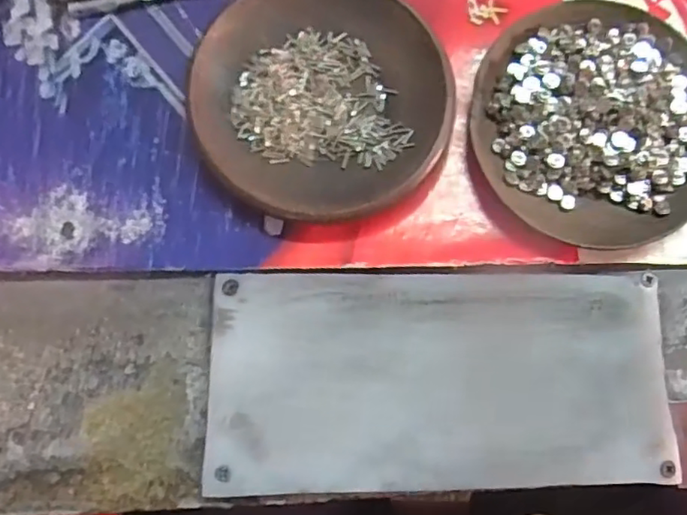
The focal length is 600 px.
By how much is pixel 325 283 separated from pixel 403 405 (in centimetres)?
6.3

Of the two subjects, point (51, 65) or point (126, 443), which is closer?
point (126, 443)

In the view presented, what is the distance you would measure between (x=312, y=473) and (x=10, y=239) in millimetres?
165

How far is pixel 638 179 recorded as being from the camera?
0.25 metres

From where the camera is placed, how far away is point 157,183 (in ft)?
0.96

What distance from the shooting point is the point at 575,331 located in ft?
0.81

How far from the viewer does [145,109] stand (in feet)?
0.99

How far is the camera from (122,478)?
267 millimetres

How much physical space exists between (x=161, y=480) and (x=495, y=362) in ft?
0.50

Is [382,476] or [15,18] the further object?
[15,18]

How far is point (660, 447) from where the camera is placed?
23.2cm

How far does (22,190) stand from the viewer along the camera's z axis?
298 mm

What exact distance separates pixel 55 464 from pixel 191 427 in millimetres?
57

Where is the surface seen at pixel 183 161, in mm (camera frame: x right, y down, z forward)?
(-69, -42, 293)

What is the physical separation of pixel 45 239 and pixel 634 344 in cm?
26.2

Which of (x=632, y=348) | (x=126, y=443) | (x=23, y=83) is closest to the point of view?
(x=632, y=348)

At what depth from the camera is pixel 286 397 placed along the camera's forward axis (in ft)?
0.84

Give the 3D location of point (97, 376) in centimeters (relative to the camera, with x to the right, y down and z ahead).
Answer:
(-10.3, 5.3, 27.8)

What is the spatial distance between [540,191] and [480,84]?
0.06 metres

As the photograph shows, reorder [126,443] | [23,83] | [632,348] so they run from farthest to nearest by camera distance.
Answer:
[23,83]
[126,443]
[632,348]

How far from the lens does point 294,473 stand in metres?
0.25

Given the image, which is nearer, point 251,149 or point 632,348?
point 632,348

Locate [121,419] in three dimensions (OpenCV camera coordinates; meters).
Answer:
(-0.092, 0.071, 0.272)
